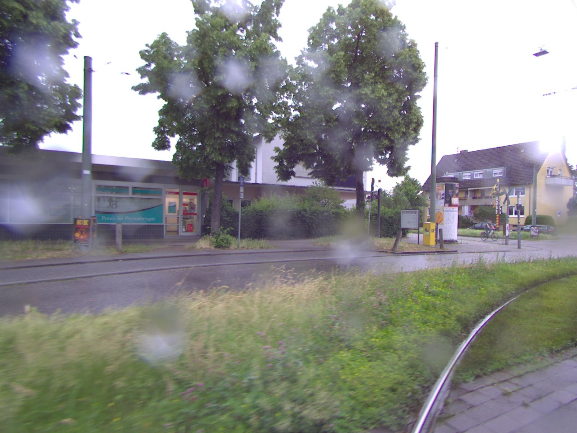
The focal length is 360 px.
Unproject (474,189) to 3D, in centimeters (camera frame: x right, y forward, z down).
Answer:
(3010, 5675, -415)

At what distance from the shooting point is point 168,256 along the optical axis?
11.7m

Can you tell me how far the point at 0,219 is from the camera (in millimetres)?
16162

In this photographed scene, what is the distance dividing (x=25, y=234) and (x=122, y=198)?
4.31 metres

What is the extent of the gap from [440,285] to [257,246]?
9068mm

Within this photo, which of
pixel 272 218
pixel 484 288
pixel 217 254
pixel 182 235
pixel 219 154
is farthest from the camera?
pixel 272 218

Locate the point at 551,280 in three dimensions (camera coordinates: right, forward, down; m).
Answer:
(6.13, 8.09, 1.44)

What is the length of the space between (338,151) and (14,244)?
1411 centimetres

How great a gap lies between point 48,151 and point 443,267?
16.3m

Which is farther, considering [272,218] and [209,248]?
[272,218]

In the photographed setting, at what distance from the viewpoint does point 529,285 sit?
24.7 feet

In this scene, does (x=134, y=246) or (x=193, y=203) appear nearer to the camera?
(x=134, y=246)

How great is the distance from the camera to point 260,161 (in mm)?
26150

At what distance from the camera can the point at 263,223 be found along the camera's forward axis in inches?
846

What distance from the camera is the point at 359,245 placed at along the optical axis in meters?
16.6

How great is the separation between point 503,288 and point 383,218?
60.1 feet

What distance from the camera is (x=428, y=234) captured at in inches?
761

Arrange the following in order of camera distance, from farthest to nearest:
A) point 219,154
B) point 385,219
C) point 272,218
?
point 385,219 > point 272,218 > point 219,154

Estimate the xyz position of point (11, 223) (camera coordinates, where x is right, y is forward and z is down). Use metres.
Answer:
(-12.39, 16.26, 0.32)

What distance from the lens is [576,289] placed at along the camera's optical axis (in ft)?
23.3

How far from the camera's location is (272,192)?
26691 mm

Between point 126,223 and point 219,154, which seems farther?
point 126,223

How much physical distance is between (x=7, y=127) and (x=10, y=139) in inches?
62.8
